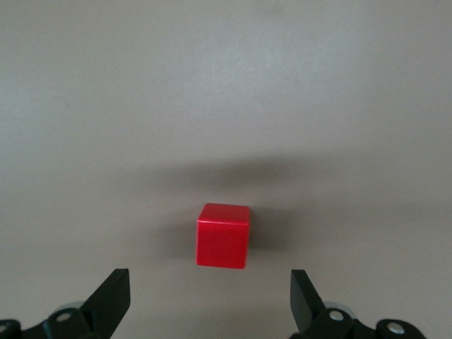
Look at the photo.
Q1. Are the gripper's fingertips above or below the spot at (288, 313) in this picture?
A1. above

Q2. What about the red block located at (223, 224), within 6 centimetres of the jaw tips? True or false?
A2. false

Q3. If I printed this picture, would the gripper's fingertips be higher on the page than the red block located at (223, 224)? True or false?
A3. false

